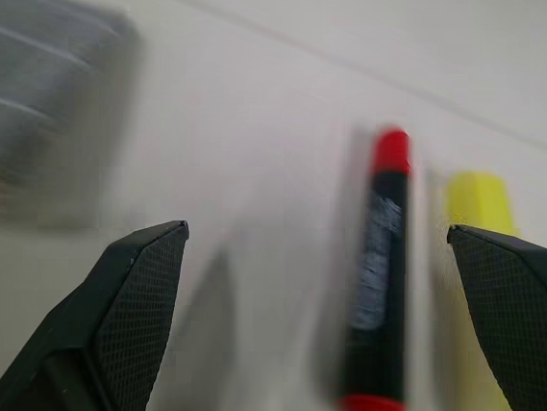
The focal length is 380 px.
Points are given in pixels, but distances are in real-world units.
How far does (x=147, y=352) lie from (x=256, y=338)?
1.92 inches

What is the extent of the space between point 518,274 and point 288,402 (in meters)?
0.071

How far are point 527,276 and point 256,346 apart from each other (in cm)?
7.6

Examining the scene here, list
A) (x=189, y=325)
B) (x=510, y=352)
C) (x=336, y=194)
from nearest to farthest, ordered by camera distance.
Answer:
(x=510, y=352) < (x=189, y=325) < (x=336, y=194)

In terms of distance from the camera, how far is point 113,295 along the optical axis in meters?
0.063

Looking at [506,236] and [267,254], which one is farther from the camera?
[267,254]

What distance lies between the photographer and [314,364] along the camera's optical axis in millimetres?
117

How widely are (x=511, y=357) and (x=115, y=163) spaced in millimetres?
133

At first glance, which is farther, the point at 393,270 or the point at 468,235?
the point at 393,270

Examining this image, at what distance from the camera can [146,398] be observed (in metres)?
0.072

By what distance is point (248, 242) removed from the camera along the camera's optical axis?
13.6 cm

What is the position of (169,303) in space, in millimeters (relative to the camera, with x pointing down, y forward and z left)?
(23, 87, 24)

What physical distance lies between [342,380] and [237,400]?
0.033m

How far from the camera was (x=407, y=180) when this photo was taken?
159 millimetres

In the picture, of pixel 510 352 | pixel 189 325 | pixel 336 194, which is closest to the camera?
pixel 510 352

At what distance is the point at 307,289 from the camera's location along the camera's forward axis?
0.432 ft

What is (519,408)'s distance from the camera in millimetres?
68

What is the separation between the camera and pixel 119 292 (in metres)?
0.064

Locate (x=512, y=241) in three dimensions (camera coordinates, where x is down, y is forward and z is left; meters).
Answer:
(0.008, 0.080, -0.052)

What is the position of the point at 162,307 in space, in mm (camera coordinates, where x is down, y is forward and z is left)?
(22, 82, 24)

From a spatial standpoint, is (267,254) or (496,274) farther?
(267,254)

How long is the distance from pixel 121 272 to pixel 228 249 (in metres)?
0.066

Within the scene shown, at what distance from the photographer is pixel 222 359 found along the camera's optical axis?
111 millimetres
